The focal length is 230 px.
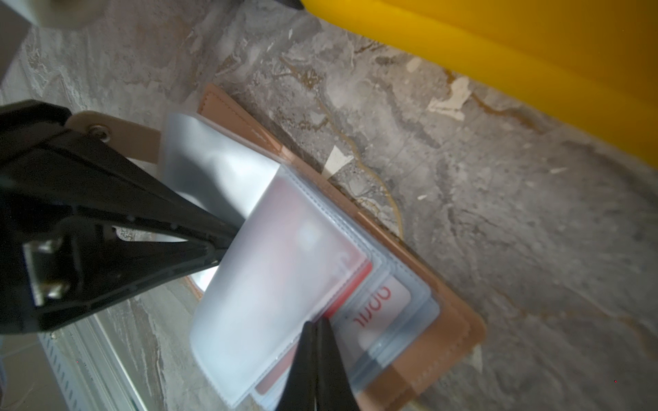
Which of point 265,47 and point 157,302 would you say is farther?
point 157,302

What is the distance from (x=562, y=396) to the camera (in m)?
0.07

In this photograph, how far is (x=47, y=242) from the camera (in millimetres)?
72

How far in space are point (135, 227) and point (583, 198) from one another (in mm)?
151

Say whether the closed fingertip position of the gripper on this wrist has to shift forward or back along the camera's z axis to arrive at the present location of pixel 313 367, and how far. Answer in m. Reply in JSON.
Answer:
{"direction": "back", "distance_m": 0.026}

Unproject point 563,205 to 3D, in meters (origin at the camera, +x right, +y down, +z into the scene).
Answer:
(0.076, 0.001, 0.070)

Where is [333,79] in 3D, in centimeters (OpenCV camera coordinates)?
(0.8, -5.0, 10.0)

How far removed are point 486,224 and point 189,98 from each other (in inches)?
6.50

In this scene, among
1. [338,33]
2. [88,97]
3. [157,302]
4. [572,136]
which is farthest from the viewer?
[88,97]

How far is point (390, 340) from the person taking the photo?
9.1 cm

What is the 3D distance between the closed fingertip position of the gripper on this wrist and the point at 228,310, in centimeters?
4.4

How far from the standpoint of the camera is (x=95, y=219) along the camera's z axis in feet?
0.26

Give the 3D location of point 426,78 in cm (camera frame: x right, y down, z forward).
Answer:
(4.1, -4.3, 8.4)

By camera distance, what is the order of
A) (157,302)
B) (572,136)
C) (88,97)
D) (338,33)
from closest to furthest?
(572,136), (338,33), (157,302), (88,97)

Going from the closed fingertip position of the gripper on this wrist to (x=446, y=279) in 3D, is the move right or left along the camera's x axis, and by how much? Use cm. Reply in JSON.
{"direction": "right", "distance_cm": 4.8}

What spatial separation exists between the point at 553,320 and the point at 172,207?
140 millimetres

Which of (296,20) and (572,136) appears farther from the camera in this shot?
(296,20)

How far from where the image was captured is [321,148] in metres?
0.10

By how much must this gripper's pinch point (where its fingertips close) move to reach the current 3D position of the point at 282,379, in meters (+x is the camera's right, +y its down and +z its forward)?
(-0.015, 0.023, 0.007)

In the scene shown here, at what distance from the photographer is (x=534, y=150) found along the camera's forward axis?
0.237ft

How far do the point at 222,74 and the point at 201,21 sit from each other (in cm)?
3.5

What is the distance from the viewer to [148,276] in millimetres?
99

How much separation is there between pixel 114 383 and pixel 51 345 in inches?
5.30

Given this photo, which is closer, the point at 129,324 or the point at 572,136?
the point at 572,136

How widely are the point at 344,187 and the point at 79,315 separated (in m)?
0.11

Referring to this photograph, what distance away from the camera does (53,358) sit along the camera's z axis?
265 millimetres

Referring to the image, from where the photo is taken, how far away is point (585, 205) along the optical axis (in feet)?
0.22
